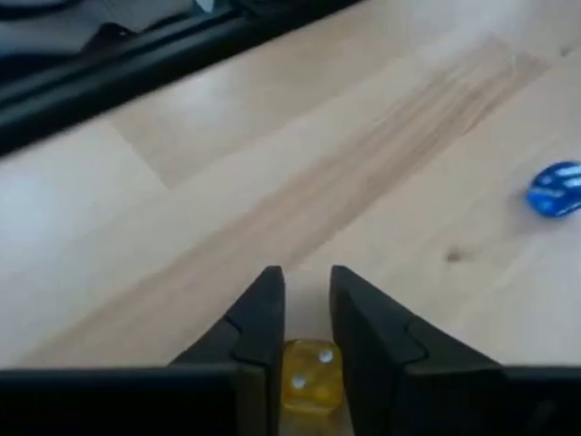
Q: Reading the image from its top edge downward, does the tiny blue die @ 562,190 come after the tiny yellow die @ 308,368?
A: no
Q: If a vertical crop line were drawn between the tiny blue die @ 562,190 and the tiny yellow die @ 308,368, which side, right or left, should you keep to retain the tiny yellow die @ 308,368?
A: left
Q: Shifting the tiny blue die @ 562,190 which way, right or left in the camera view, would widen the horizontal gap between it and the tiny yellow die @ 308,368?
A: right
